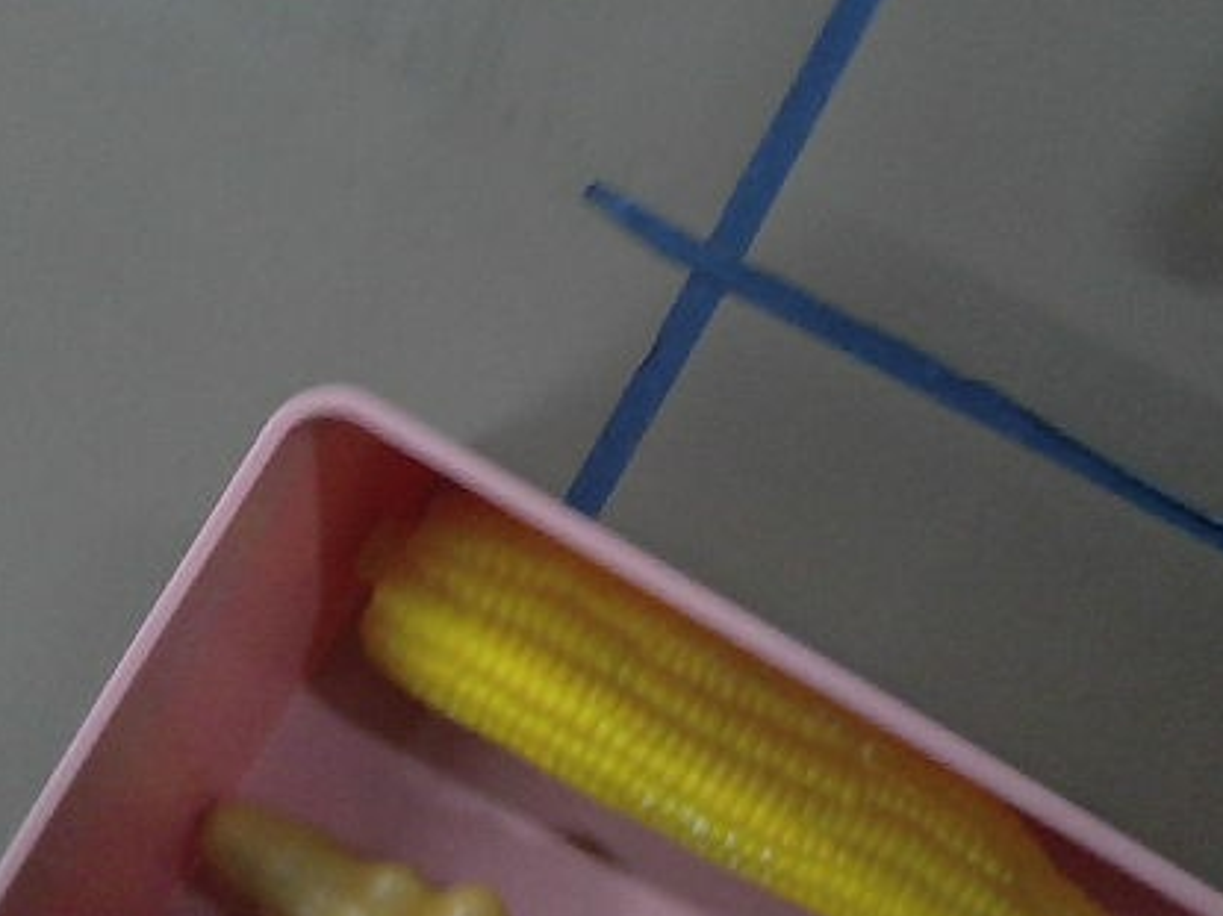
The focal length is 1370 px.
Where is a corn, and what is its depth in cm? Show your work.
Pixel: (741, 749)
Edges: (704, 859), (800, 687)
Span in the image = √((800 - 704)² + (859 - 687)²) = 197 px
Actual span ≈ 4.2 cm
Distance from the camera = focal length × actual span / span in the image = 1370 × 4.2 / 197 = 29.2 cm
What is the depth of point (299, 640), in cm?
32.4
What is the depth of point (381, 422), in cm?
24.8
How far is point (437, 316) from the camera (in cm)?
35.2
